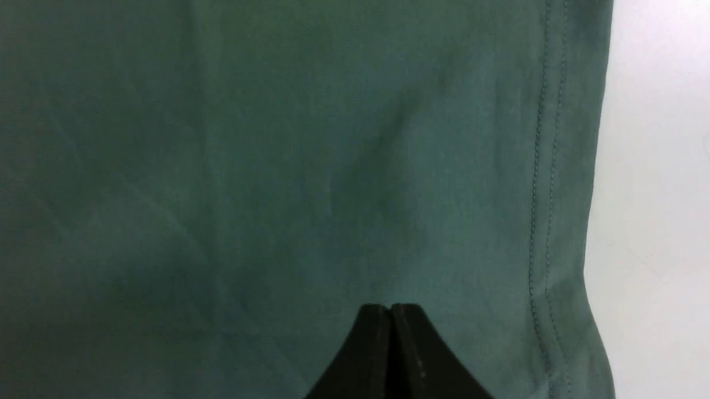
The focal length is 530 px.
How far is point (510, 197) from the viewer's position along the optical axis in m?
0.212

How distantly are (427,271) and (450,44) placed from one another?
90 mm

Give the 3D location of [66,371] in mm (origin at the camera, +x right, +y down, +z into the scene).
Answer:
(-118, 70, 221)

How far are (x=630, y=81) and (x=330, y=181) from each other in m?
0.122

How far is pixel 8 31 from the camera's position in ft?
0.634

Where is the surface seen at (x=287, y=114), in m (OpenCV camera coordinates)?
(-0.026, -0.033, 0.206)

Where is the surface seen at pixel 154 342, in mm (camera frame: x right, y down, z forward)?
(-84, 60, 226)

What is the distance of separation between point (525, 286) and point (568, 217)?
0.034 m

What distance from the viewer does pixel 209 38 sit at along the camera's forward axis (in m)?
0.198

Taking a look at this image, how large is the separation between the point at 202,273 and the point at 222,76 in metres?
0.082

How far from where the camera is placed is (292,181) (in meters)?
0.213

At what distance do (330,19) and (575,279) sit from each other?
0.146m

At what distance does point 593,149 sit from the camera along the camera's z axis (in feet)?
0.686

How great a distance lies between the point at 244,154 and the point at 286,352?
0.087m

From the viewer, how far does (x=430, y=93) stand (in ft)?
0.663

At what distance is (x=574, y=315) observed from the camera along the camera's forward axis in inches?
8.86

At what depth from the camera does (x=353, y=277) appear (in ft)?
0.722

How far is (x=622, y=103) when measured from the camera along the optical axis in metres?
0.205
